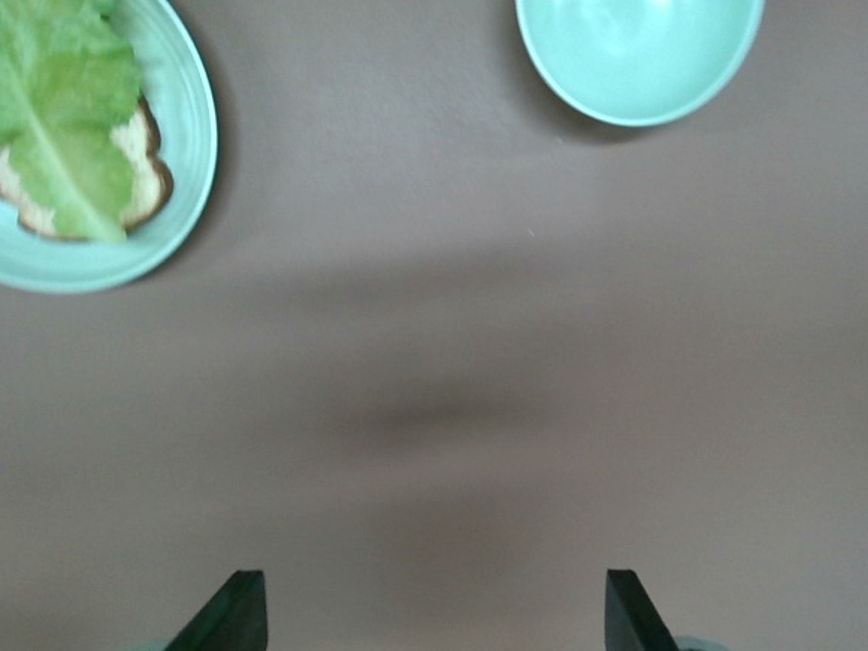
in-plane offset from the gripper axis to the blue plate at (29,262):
Left by 261 millimeters, up by 108 millimeters.
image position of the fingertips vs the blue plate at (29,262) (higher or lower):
Lower.
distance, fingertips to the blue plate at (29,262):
343 millimeters.
